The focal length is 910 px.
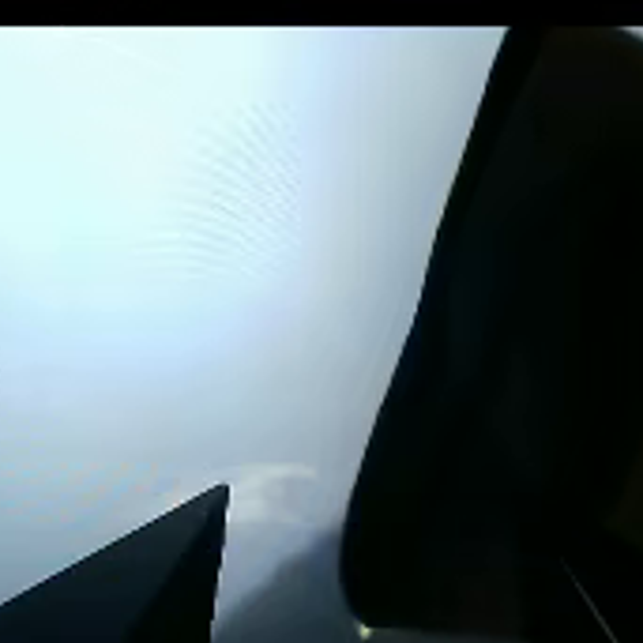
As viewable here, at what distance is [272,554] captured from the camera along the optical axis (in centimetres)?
18.6

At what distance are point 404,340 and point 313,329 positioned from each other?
0.020m

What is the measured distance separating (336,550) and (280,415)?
36 millimetres

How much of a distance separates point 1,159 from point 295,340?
0.062m

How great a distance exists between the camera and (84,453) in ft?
0.543

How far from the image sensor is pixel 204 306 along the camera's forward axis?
0.546 feet

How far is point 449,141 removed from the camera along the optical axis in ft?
0.580

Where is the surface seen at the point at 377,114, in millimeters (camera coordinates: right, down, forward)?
(11, -39, 170)

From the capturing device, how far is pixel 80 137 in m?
0.152

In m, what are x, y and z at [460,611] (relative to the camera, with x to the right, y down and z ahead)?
(0.033, 0.068, 0.210)

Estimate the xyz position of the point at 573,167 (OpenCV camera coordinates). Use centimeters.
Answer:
(5.2, -3.2, 18.8)

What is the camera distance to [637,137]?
0.192m

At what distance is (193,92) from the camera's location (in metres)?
0.157

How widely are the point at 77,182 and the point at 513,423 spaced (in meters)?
0.107

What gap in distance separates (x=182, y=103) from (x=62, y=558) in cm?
8.7

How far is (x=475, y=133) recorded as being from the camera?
0.179 metres

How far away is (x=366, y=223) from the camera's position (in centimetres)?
17.5
